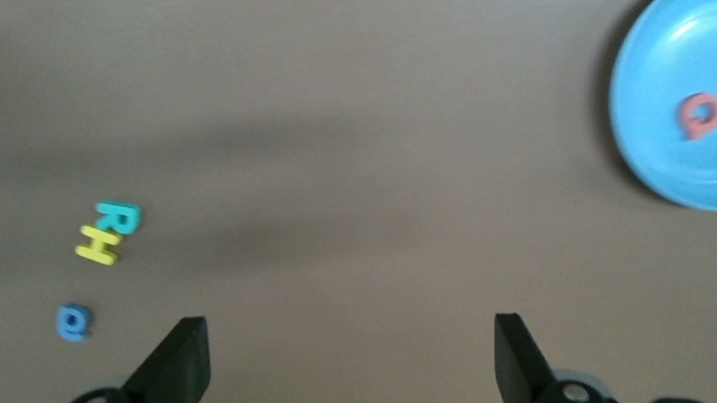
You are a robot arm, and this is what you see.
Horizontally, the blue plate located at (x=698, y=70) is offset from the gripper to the right.
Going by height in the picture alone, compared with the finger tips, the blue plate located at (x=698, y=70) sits higher.
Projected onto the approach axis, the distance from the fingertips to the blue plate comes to 23.5 cm.
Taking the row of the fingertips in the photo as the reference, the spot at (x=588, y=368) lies below it.
